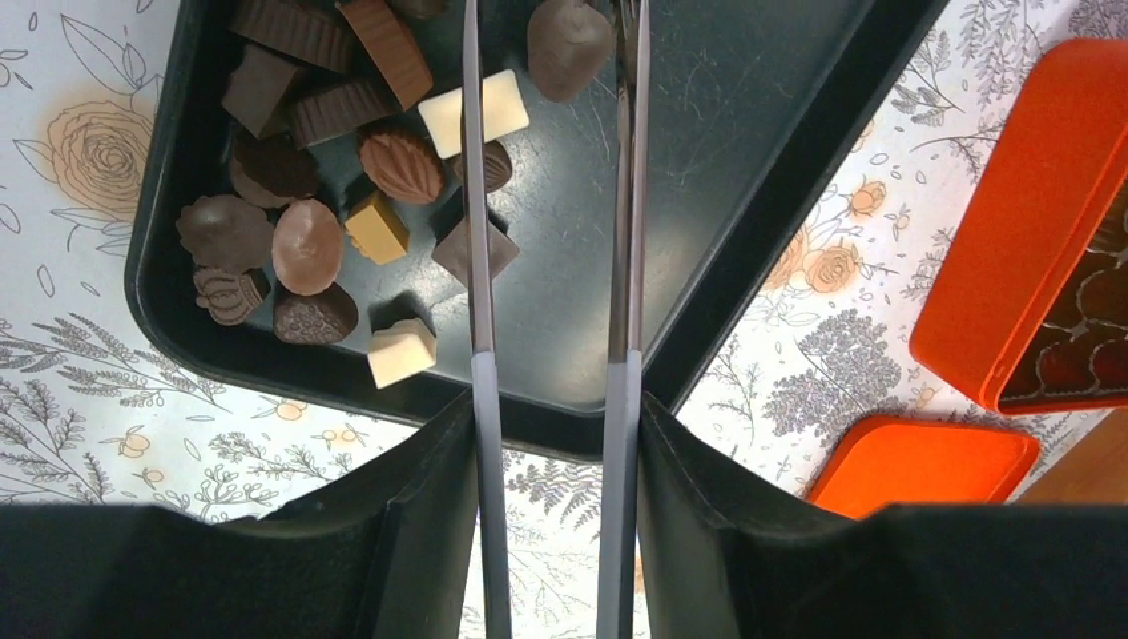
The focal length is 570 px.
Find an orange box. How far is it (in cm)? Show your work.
Pixel: (1020, 333)
Endpoints: (1018, 96), (1018, 413)
Size in the image = 413 - 96 = 317 px
Actual size: about 16.7 cm
Depth = focal length * actual size / size in the image = 570 * 16.7 / 317 = 30.0 cm
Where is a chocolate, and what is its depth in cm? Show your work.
Pixel: (307, 252)
Endpoints: (307, 200), (307, 294)
Size in the image = 294 - 200 = 94 px
Actual size: about 3.6 cm
Depth = focal length * actual size / size in the image = 570 * 3.6 / 94 = 21.8 cm
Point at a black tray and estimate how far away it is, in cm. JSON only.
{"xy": [777, 72], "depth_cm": 24.4}
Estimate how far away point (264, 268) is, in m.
0.230
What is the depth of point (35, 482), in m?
0.253
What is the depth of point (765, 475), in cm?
37.4
